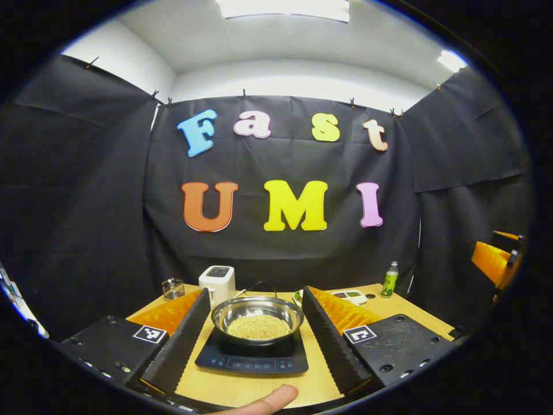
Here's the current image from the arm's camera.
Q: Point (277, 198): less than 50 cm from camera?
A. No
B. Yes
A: A
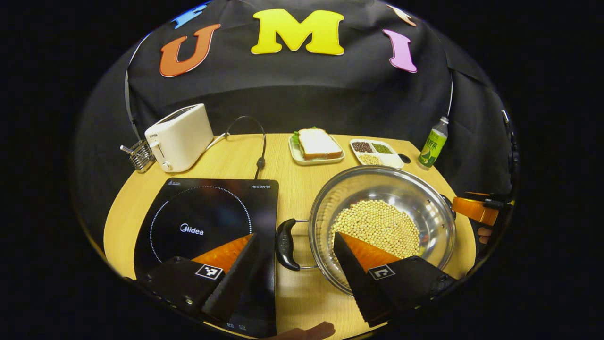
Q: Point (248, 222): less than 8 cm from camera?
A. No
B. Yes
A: A
